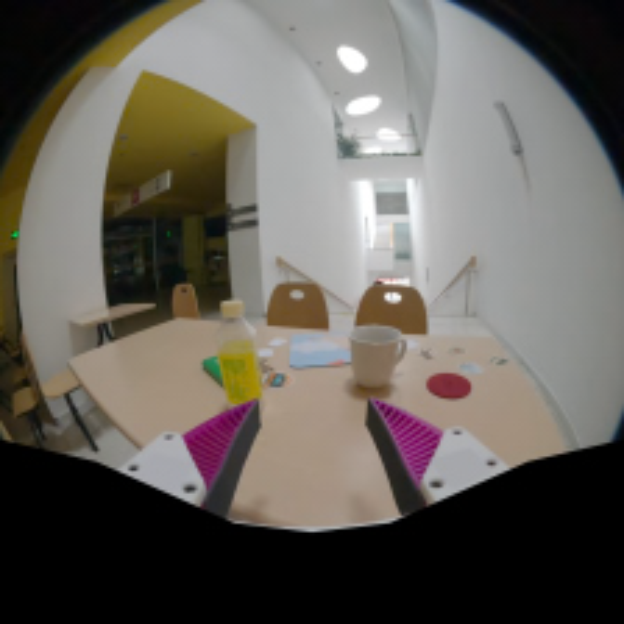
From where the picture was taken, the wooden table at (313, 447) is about 1 ft away.
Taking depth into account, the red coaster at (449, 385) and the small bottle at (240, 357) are 1 ft apart.
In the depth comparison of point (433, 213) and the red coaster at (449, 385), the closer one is the red coaster at (449, 385).
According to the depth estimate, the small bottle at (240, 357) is 1 ft from the camera.
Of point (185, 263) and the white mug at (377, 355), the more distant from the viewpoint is point (185, 263).
